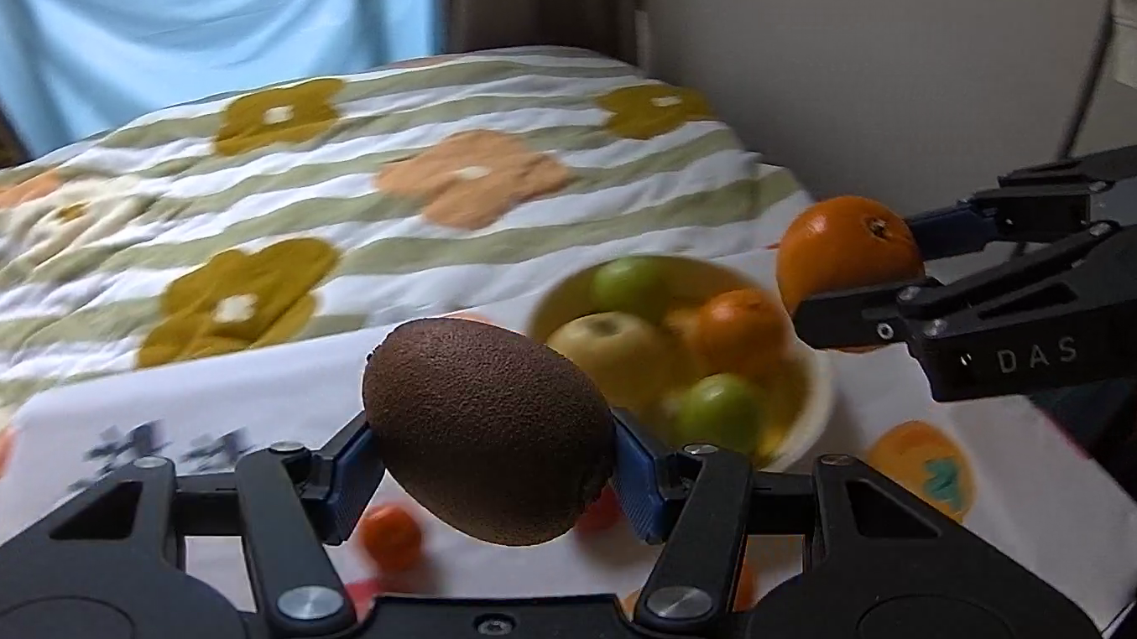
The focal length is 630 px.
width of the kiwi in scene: 2.3in
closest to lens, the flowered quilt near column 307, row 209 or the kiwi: the kiwi
